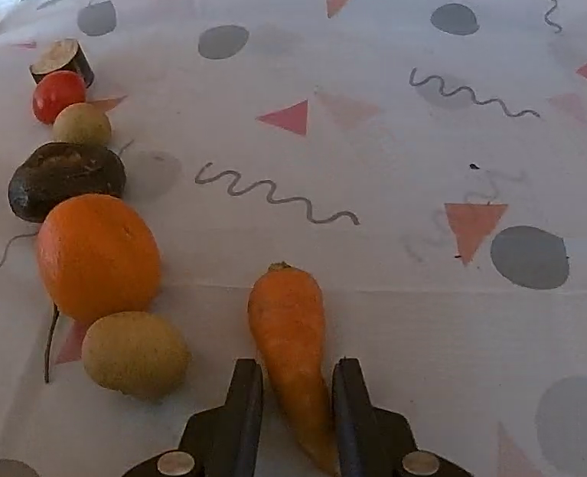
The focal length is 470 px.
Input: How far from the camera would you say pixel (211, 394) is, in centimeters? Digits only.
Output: 13
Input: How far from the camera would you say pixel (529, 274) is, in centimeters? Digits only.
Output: 15
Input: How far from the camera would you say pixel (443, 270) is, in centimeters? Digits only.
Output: 15
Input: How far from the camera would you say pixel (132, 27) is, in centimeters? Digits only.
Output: 27
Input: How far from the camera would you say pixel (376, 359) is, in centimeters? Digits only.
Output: 13
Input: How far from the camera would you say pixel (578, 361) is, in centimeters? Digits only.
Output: 12
